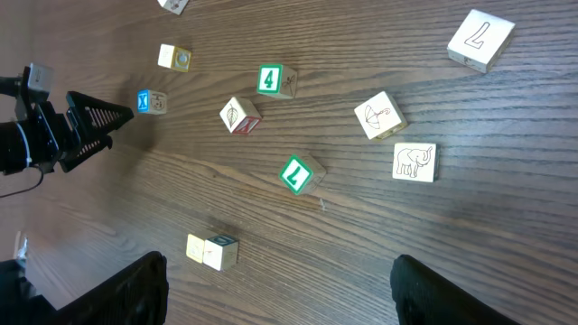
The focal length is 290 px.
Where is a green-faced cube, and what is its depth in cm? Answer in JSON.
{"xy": [277, 76], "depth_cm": 29.5}
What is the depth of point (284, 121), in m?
0.328
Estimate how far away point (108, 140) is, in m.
0.485
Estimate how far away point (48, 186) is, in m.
0.719
